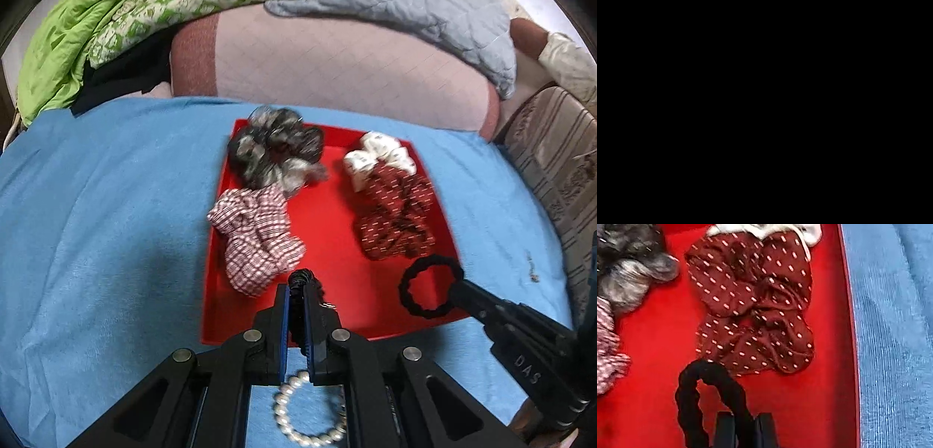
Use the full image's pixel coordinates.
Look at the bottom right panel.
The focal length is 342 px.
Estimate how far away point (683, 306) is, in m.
0.264
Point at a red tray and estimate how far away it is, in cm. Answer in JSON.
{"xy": [662, 339], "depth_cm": 25.1}
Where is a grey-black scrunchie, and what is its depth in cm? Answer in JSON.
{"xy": [622, 256], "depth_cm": 26.1}
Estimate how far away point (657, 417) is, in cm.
21.5
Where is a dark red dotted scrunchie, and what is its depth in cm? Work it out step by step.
Pixel: (756, 306)
Opposite edges: (747, 233), (752, 373)
Size in pixels = √((752 - 747)² + (373 - 233)²) = 140 px
Real size ≈ 8.5 cm
Distance from the camera = focal length × real size / size in pixels = 342 × 8.5 / 140 = 20.8 cm
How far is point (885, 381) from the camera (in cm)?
18.4
